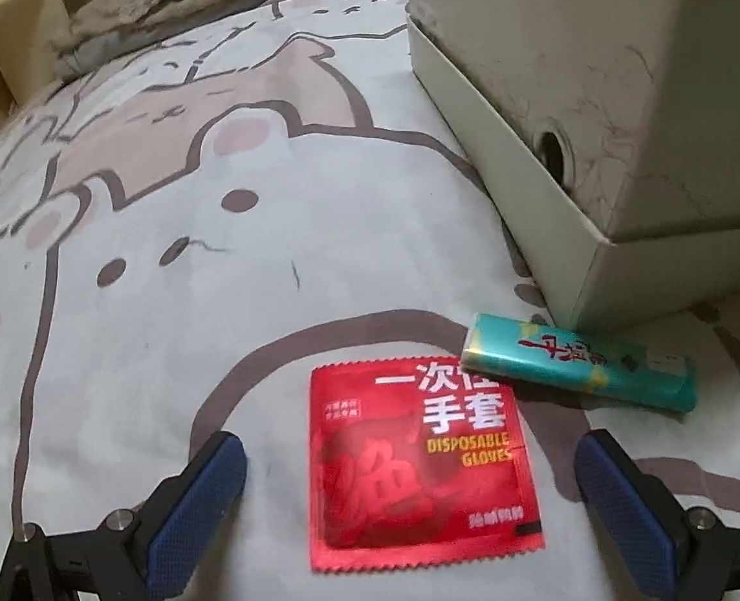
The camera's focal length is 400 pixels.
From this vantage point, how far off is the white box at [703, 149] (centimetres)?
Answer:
6.3 centimetres
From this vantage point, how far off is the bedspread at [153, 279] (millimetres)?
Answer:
169 millimetres
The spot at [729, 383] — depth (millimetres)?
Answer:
96 millimetres
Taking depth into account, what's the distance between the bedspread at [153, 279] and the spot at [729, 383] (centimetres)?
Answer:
24.5 centimetres
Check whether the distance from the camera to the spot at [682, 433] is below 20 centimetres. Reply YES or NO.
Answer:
YES
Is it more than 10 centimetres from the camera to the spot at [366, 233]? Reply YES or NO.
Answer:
YES
